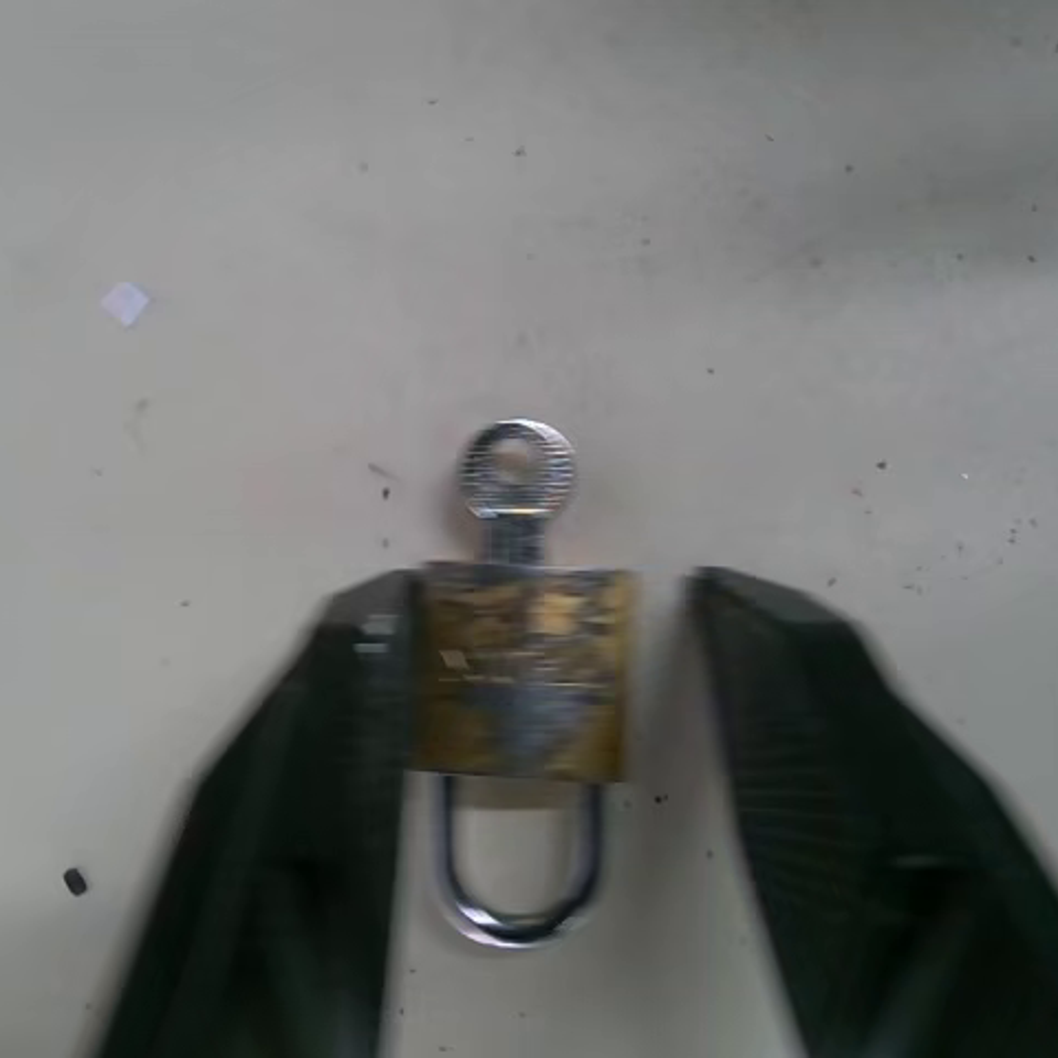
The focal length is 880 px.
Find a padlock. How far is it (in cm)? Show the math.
Location: (525, 651)
Edge pixels: (508, 947), (538, 423)
Span in pixels = √((538 − 508)² + (947 − 423)²) = 525 px
Physical span ≈ 5.8 cm
Distance from the camera = focal length × physical span ÷ span in pixels = 880 × 5.8 ÷ 525 = 9.7 cm
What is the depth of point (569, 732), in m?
0.101
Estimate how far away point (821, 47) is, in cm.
10.9
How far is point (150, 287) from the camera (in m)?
0.115
